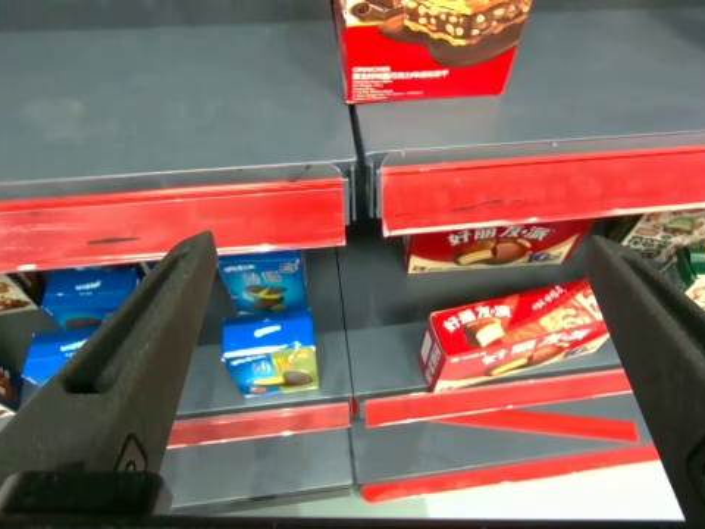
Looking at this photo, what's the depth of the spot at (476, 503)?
1132 millimetres
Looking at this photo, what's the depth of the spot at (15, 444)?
69 millimetres
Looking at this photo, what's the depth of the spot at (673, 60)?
313 millimetres
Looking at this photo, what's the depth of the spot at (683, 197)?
293 millimetres
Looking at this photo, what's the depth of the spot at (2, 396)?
580 millimetres
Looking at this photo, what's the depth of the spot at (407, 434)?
1001 millimetres
